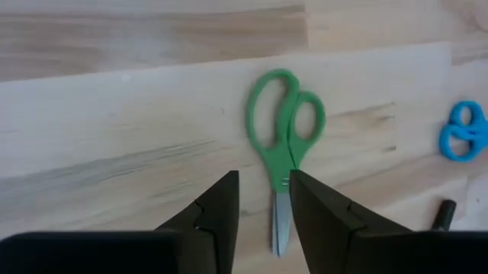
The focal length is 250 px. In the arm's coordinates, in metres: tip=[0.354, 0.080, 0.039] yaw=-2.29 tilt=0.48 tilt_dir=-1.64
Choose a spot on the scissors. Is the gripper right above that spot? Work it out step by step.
Scissors: at (470, 132)
Where the gripper would land: (233, 165)
Offset right in the picture ≈ 0.234 m
Offset up in the picture ≈ 0.016 m
Picture right, in the arm's axes = (cos(yaw), sin(yaw)) = (cos(-2.29), sin(-2.29)) = (-0.659, -0.752)
Picture up, in the arm's axes = (-sin(yaw), cos(yaw)) = (0.752, -0.659)
Move = offset right * picture right + offset up * picture up = 0.234 * (-0.659, -0.752) + 0.016 * (0.752, -0.659) = (-0.142, -0.187) m
Target = tip + move = (0.354, 0.080) + (-0.142, -0.187) = (0.212, -0.107) m
Distance to move = sqrt((-0.142)^2 + (-0.187)^2) = 0.235 m
Lined up (within 0.02 m)? 0.235 >= 0.02, so no
